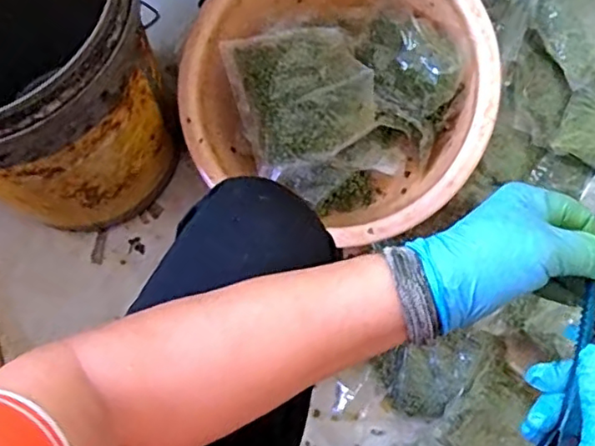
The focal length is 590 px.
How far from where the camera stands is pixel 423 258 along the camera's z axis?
1.055ft

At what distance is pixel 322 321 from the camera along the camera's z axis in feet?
1.04

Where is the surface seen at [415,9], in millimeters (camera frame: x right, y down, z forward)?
(159, -278, 781)

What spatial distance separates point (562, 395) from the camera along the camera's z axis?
13.05 inches

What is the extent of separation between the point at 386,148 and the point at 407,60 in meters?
0.12

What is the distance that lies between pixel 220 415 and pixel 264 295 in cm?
6.9

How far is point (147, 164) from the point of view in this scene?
2.566ft

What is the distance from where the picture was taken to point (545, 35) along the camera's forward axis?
0.76m

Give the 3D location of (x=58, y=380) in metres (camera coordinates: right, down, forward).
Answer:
(-0.119, 0.080, 0.302)

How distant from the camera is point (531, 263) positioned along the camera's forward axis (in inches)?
12.05

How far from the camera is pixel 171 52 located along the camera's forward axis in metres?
0.94

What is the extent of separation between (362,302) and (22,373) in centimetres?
17.8

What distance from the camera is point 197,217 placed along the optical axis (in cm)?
40.4

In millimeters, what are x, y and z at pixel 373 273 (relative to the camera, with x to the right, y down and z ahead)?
(43, 29, 324)

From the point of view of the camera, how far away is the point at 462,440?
2.324 feet

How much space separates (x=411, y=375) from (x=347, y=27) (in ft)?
1.55
